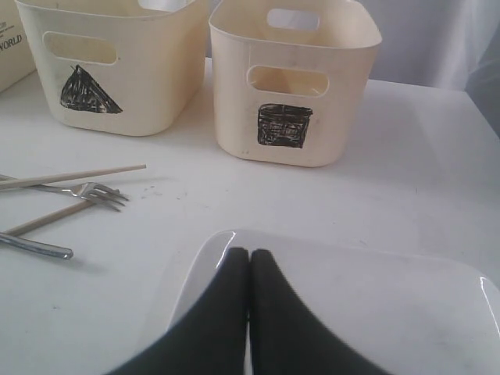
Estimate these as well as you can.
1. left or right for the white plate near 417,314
right
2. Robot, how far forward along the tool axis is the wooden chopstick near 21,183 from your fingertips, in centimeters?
27.1 cm
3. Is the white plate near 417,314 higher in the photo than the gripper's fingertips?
no
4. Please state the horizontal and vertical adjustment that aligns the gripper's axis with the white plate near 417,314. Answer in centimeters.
right by 13.5 cm, then down by 14.2 cm
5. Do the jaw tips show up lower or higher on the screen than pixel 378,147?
lower
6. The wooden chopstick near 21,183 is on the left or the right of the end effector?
left
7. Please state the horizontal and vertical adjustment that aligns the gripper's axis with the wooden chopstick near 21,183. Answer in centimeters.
left by 23.1 cm, then down by 8.1 cm
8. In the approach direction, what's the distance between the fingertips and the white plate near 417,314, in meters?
0.145 m
